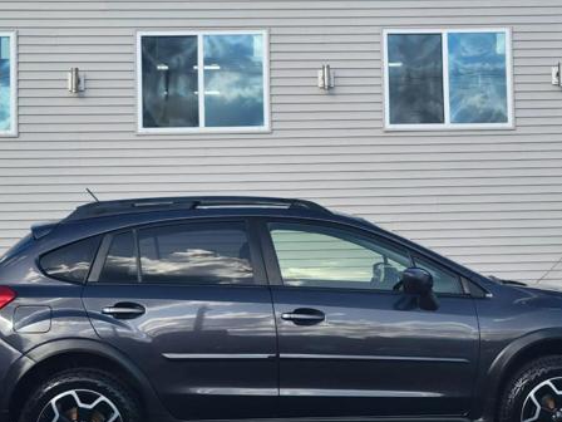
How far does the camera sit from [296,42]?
1259cm

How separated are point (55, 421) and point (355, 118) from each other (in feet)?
24.3

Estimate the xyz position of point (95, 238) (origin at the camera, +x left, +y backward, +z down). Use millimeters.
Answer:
(1101, -6159, 161)

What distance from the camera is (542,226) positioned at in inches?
490

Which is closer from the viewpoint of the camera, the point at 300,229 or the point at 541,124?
the point at 300,229

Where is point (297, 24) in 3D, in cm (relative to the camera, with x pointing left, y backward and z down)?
(-21, -1262, -229)

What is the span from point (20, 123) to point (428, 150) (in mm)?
4940

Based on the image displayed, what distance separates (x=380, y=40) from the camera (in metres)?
12.6

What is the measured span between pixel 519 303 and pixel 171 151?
710 centimetres

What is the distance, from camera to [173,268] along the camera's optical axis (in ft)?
20.1

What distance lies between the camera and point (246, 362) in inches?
232

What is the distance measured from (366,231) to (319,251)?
313 millimetres

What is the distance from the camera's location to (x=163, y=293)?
6.00 metres

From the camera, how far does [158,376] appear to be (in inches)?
232

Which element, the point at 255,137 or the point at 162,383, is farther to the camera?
the point at 255,137

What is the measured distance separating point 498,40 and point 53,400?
8524 millimetres

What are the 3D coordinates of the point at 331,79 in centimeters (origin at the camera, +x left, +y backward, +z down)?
(-62, -1252, -160)

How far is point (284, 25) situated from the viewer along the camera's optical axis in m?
12.6

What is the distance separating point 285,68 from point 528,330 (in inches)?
283

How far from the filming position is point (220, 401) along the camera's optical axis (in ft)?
19.4
